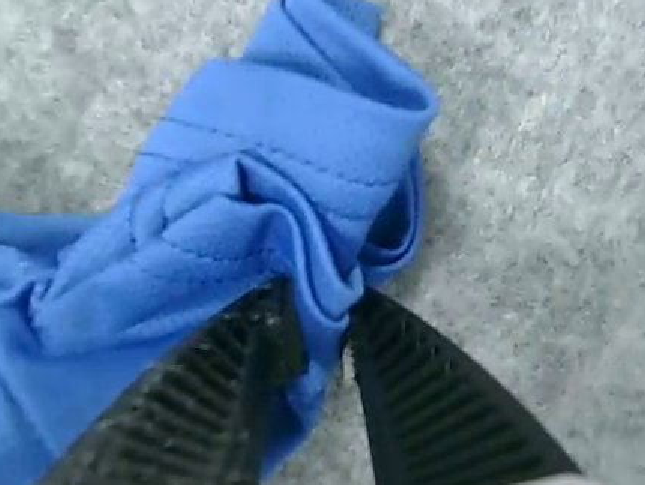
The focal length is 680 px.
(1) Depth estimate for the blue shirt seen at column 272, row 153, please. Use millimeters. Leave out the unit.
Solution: 119
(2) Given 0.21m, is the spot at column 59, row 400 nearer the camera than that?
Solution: yes
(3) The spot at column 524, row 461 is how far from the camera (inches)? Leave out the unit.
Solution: 3.4
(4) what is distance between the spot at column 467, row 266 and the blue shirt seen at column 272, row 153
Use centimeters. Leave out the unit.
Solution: 4.7
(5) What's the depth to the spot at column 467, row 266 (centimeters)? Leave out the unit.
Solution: 13.8
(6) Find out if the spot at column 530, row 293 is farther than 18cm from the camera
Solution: no
